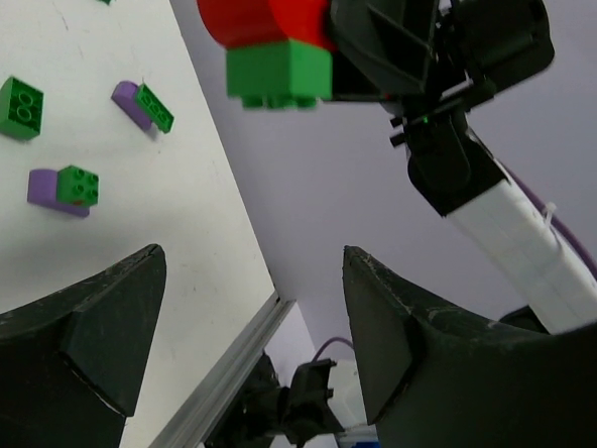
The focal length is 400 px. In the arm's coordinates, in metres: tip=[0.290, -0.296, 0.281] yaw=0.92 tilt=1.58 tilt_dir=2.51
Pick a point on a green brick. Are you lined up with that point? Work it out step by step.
Green brick: pixel (19, 102)
Going straight down, the gripper lands: left of the picture
Gap right in the picture ≈ -0.033 m (measured parallel to the ground, though from here the point appears right of the landing spot)
Gap up in the picture ≈ 0.221 m
Picture right, in the arm's axes = (cos(yaw), sin(yaw)) = (cos(0.92), sin(0.92)) = (0.606, 0.796)
Picture up, in the arm's axes = (-sin(yaw), cos(yaw)) = (-0.796, 0.606)
Move = gap right · picture right + gap up · picture up = -0.033 · (0.606, 0.796) + 0.221 · (-0.796, 0.606) = (-0.196, 0.108) m
New position = tip + move = (0.290, -0.296) + (-0.196, 0.108) = (0.094, -0.188) m
Distance to move = √((-0.196)² + 0.108²) = 0.224 m
Lined up (within 0.02 m)? 0.224 ≥ 0.02, so no
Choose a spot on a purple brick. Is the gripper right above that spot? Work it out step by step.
Purple brick: pixel (125, 92)
Going straight down, the gripper lands: left of the picture
Gap right in the picture ≈ 0.054 m
Gap up in the picture ≈ 0.352 m
Picture right, in the arm's axes = (cos(yaw), sin(yaw)) = (cos(0.92), sin(0.92)) = (0.606, 0.796)
Picture up, in the arm's axes = (-sin(yaw), cos(yaw)) = (-0.796, 0.606)
Move = gap right · picture right + gap up · picture up = 0.054 · (0.606, 0.796) + 0.352 · (-0.796, 0.606) = (-0.247, 0.256) m
New position = tip + move = (0.290, -0.296) + (-0.247, 0.256) = (0.043, -0.040) m
Distance to move = √((-0.247)² + 0.256²) = 0.356 m
Lined up (within 0.02 m)? 0.356 ≥ 0.02, so no
